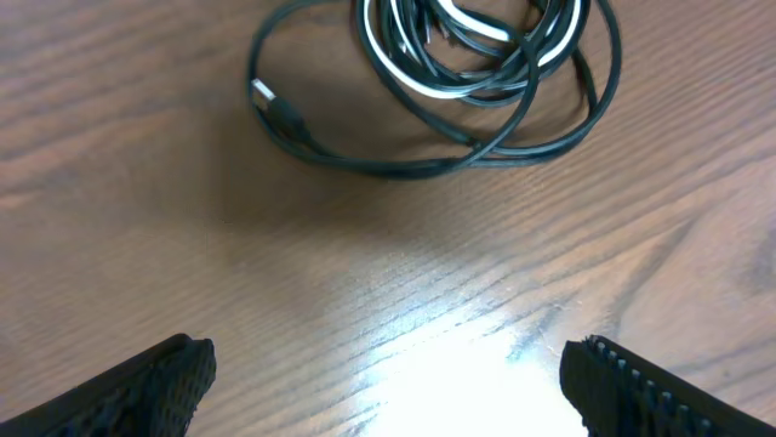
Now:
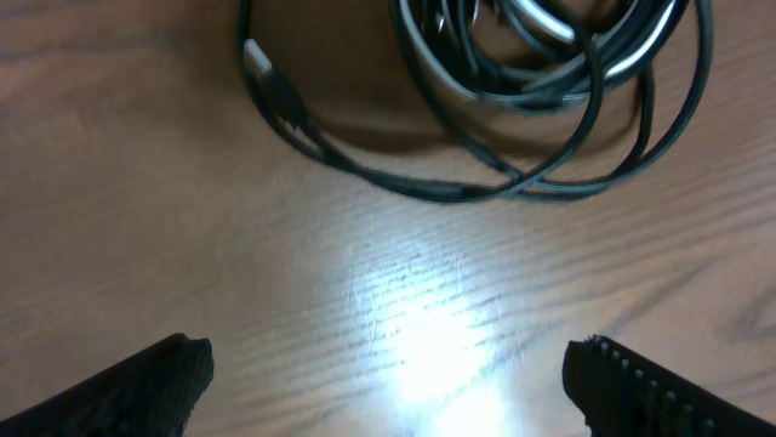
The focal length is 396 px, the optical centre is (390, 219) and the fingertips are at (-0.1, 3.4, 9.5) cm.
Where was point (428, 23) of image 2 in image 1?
[394, 51]
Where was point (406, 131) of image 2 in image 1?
[396, 137]
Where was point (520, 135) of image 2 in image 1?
[489, 125]
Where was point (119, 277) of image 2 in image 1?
[154, 302]
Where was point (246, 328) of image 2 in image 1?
[270, 340]
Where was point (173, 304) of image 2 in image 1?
[203, 322]
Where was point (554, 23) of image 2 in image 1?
[492, 31]
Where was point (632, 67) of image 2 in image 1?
[562, 53]
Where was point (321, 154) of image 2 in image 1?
[315, 156]
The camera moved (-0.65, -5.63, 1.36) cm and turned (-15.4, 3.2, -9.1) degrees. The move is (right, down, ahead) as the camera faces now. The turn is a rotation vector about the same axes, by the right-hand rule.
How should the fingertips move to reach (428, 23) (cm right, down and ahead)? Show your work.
Match in image 1: (394, 51)
Lens distortion: small
With the camera's turn undone = (394, 51) rotated by (15.4, -3.2, 9.1) degrees = (411, -92)
Parallax in y = -92 - 23 = -115 px
Pixels from centre = -92 - 219 = -311 px
Depth = (focal length · move down - pixels from centre · move ahead) / parallax = (396 · (-5.63) - (-311) · 1.36) / (-115) = (-2229.48 - (-422.96)) / (-115) = -1806.52 / (-115) = 15.7 cm
Right of the camera = (x - centre x) · depth / focal length = (428 - 390) · 15.7 / 396 = 1.5 cm
Down from the camera = (y - centre y) · depth / focal length = (23 - 219) · 15.7 / 396 = -7.8 cm
From the fingertips = (right, down, depth) - fingertips = (1.5, -7.8, 15.7) - (-0.1, 3.4, 9.5) = (1.6, -11.2, 6.2) cm
If I closed now, would that point be between the fingertips? no
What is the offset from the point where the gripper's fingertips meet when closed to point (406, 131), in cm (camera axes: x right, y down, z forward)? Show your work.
Match in image 1: (396, 137)
Lens distortion: small
With the camera's turn undone = (396, 137) rotated by (15.4, -3.2, 9.1) degrees = (397, 17)
Parallax in y = 17 - 131 = -114 px
Pixels from centre = 17 - 219 = -202 px
Depth = (focal length · move down - pixels from centre · move ahead) / parallax = (396 · (-5.63) - (-202) · 1.36) / (-114) = (-2229.48 - (-274.72)) / (-114) = -1954.76 / (-114) = 17.1 cm
Right of the camera = (x - centre x) · depth / focal length = (406 - 390) · 17.1 / 396 = 0.7 cm
Down from the camera = (y - centre y) · depth / focal length = (131 - 219) · 17.1 / 396 = -3.8 cm
From the fingertips = (right, down, depth) - fingertips = (0.7, -3.8, 17.1) - (-0.1, 3.4, 9.5) = (0.8, -7.2, 7.6) cm
If I closed now, would that point be between the fingertips? no
